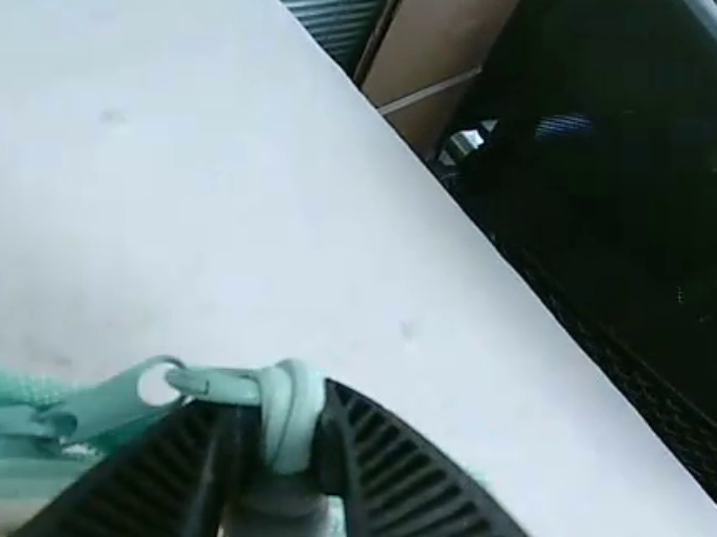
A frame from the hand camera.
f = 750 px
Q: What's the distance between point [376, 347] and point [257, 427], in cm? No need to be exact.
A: Somewhere around 31 cm.
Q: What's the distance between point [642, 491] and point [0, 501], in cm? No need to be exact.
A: Somewhere around 43 cm.
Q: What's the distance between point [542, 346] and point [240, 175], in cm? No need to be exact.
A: Somewhere around 23 cm.
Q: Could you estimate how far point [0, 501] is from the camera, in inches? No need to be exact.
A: I'd say 5 in.
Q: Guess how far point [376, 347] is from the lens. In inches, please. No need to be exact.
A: The camera is 17 in from point [376, 347].
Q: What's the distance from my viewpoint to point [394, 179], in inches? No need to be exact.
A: 21 in, roughly.
